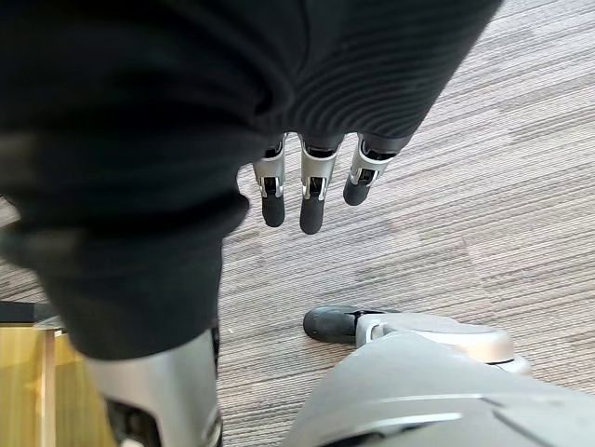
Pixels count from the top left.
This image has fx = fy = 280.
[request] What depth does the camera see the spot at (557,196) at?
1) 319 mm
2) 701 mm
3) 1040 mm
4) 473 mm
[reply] 4)
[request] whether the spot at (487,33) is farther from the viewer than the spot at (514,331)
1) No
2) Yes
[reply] 2)
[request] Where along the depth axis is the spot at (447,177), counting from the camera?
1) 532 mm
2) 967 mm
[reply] 1)
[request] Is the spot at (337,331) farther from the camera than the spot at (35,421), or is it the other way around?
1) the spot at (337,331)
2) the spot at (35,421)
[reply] 1)
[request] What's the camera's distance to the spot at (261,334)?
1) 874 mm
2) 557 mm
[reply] 2)
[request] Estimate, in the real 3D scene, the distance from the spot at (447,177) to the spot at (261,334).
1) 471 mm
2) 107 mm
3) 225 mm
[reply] 1)
